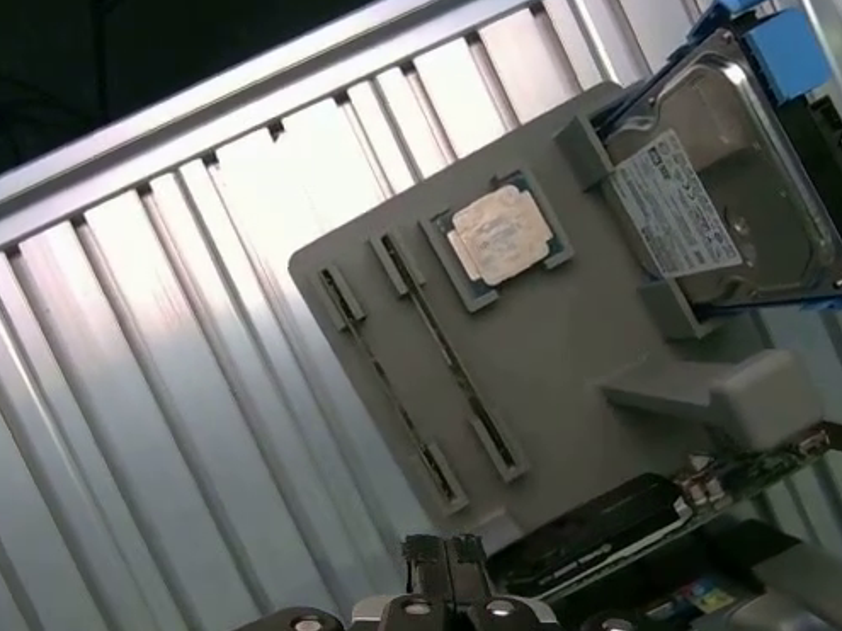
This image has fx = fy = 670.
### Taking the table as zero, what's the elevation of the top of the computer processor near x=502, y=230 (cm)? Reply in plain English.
It reaches 2.4 centimetres.

